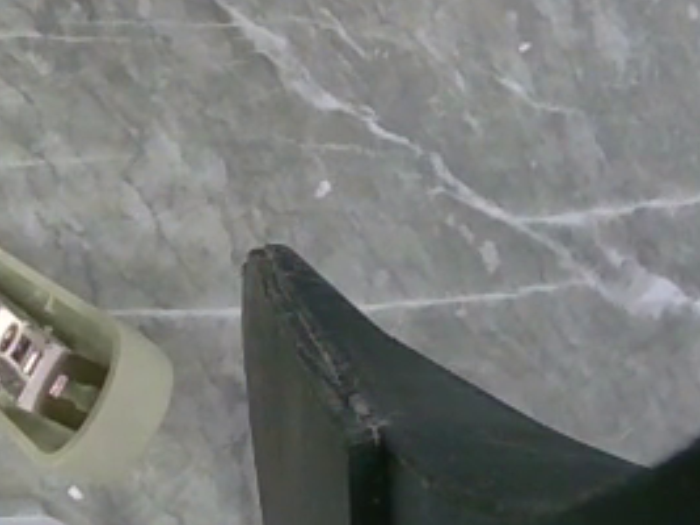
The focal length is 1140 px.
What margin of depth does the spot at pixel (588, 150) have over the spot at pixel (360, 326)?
24.4cm.
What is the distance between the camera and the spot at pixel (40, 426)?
20.9cm.
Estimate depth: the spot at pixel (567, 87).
35.4cm.
